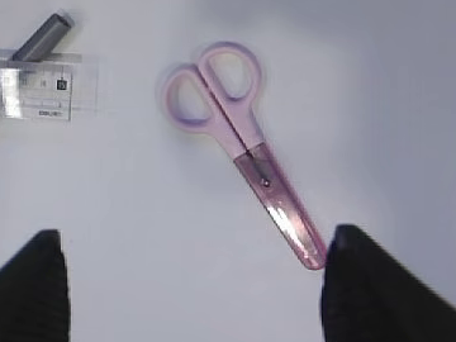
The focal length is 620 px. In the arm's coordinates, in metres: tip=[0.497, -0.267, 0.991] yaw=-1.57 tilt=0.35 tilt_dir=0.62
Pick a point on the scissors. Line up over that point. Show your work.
Scissors: pixel (229, 122)
Where the gripper would land: (264, 108)
Error right in the picture ≈ -0.017 m
Error up in the picture ≈ -0.007 m
Picture right, in the arm's axes = (cos(yaw), sin(yaw)) = (cos(-1.57), sin(-1.57)) = (0.001, -1.000)
Picture up, in the arm's axes = (-sin(yaw), cos(yaw)) = (1.000, 0.001)
Move = error right × picture right + error up × picture up = -0.017 × (0.001, -1.000) + (-0.007) × (1.000, 0.001) = (-0.007, 0.017) m
Goal = tip + move = (0.497, -0.267) + (-0.007, 0.017) = (0.490, -0.250) m
Distance to move = √((-0.007)² + 0.017²) = 0.018 m
Already lined up (within 0.02 m)? 0.018 < 0.02, so yes
